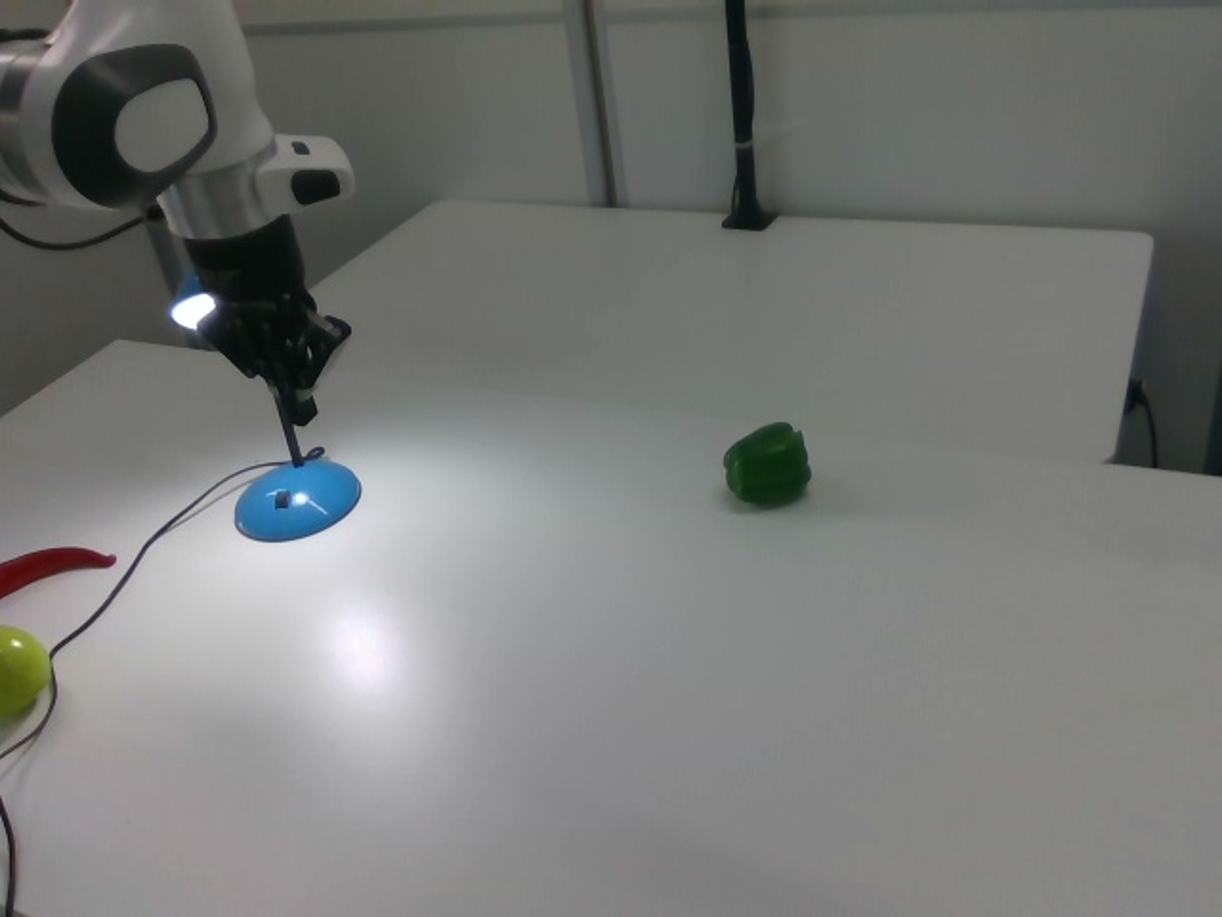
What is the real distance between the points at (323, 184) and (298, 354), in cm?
14.5
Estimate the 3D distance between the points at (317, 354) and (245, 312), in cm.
6.3
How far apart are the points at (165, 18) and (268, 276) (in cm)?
18.4
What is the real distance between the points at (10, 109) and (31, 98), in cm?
1.7
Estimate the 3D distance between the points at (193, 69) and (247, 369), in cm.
26.0
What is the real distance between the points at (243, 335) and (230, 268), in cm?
7.5
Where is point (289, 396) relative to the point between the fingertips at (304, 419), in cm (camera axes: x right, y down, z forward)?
-0.5, -1.7, -2.8
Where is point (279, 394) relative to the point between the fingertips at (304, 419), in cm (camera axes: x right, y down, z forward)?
-1.3, -1.9, -2.5
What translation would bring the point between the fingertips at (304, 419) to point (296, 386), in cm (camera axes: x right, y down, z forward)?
0.3, -2.4, -3.2
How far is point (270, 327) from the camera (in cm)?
84.8
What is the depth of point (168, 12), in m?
0.69
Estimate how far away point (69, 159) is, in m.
0.65
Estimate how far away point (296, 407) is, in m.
0.91
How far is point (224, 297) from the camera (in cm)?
82.0
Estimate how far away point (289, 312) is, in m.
0.84
